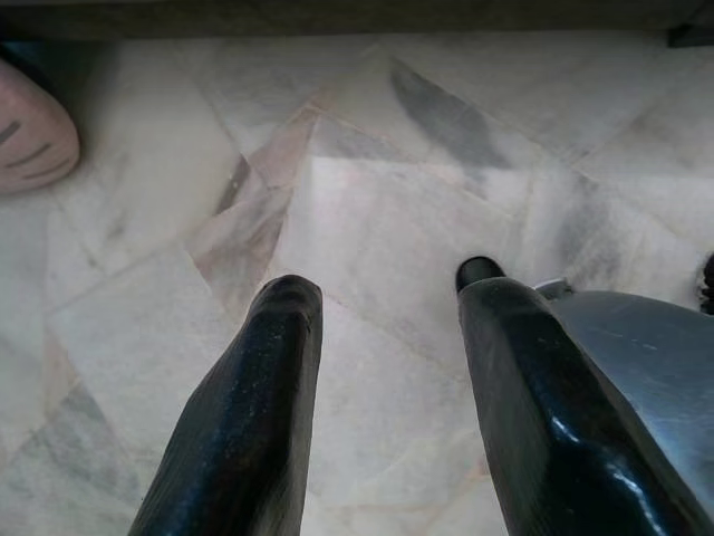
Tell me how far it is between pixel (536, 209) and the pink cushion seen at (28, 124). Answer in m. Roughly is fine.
0.73 metres
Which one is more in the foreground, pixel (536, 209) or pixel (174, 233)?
pixel (536, 209)
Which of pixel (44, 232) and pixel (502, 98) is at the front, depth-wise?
pixel (502, 98)
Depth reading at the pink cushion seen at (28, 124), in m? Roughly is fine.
0.65 metres
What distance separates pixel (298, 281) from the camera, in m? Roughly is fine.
0.09 metres
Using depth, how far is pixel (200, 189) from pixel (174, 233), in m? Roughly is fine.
0.08 metres
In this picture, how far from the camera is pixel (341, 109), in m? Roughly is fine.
0.65 metres
